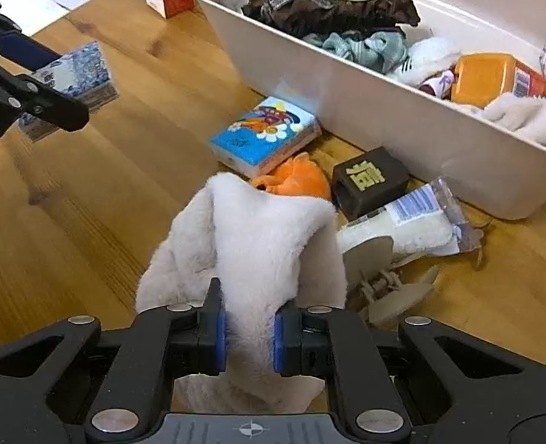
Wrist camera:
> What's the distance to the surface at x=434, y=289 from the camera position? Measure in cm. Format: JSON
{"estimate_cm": 25.9}
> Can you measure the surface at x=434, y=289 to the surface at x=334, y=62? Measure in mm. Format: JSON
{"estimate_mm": 149}
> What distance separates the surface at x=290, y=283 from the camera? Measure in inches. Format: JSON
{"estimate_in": 4.5}
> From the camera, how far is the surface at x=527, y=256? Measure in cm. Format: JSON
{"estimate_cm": 26.8}
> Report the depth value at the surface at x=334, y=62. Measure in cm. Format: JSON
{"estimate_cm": 24.8}
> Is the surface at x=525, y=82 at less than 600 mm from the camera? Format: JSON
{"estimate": true}
